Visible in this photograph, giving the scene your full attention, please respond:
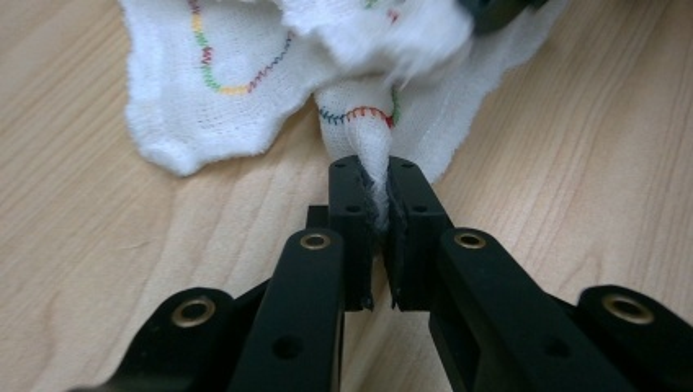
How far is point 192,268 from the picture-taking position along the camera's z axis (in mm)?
109

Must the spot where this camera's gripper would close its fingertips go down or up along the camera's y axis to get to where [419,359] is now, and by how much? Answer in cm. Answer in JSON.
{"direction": "down", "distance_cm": 5.0}

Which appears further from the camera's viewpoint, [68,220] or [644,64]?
[644,64]

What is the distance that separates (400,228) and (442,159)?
0.05 meters

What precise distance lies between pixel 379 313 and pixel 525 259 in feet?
0.16

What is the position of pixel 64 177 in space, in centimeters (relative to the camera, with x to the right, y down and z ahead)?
(-9.9, -0.7, 12.3)

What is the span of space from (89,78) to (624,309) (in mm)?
184

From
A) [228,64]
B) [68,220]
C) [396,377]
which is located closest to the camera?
[396,377]

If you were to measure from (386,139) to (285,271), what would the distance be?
0.176 feet

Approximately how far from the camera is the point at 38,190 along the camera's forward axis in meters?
0.12

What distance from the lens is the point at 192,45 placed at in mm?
141

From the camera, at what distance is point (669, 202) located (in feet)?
0.38

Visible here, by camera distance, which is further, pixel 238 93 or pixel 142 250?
pixel 238 93

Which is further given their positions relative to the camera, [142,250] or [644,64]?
[644,64]

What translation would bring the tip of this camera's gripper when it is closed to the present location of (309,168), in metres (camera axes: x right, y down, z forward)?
(-0.017, -0.005, 0.014)

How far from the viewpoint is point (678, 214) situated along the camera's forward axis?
11.3cm

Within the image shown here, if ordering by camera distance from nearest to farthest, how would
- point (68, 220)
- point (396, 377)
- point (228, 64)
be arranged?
point (396, 377) < point (68, 220) < point (228, 64)

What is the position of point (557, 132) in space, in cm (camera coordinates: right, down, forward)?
(7.6, -2.3, 12.6)

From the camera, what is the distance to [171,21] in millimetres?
146

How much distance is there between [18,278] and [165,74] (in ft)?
0.28

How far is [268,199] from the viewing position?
0.12m

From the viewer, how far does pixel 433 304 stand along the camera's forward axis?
0.08 meters

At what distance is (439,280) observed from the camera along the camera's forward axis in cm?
7.7

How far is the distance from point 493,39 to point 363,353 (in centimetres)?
12.2

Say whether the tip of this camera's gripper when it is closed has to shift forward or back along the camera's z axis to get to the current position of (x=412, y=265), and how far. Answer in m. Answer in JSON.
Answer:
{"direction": "back", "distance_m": 0.028}

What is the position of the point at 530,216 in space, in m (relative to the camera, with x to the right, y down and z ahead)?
(0.059, 0.006, 0.113)

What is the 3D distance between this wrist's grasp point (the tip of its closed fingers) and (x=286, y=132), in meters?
0.04
